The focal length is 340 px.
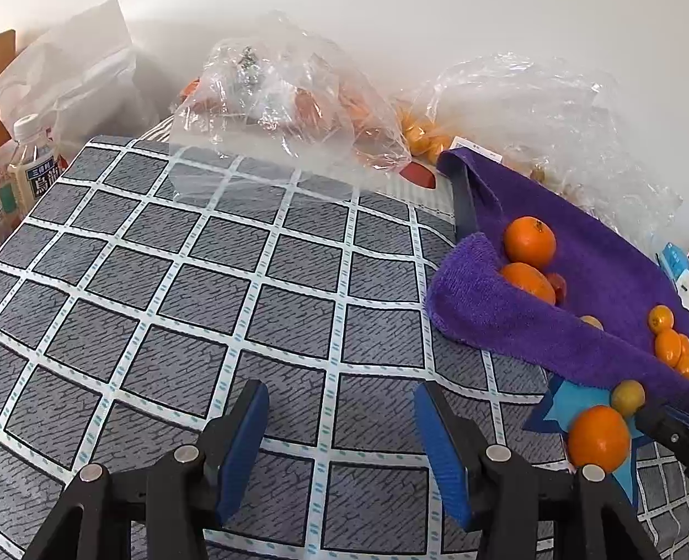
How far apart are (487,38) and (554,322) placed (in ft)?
1.25

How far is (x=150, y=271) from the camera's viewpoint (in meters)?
0.15

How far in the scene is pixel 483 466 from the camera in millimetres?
68

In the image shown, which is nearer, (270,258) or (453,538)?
(453,538)

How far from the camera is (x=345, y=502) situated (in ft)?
0.33

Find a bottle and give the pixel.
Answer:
[36,160]

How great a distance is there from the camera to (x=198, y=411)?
0.360 ft

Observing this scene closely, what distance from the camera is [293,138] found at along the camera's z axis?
23.6cm

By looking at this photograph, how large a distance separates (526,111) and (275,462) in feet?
1.44

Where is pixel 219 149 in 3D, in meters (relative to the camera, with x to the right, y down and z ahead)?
(-0.087, -0.092, 0.216)

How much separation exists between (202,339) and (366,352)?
0.07 metres

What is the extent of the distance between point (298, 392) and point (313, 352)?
21 millimetres

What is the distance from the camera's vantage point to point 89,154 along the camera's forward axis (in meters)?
0.18

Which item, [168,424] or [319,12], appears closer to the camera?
[168,424]

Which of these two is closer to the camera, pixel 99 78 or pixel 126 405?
pixel 126 405

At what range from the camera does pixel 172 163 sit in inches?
7.78

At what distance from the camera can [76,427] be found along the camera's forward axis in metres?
0.09

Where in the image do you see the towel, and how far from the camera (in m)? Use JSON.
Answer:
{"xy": [569, 260], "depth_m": 0.273}

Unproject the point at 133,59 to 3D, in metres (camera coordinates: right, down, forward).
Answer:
(-0.253, -0.273, 0.288)
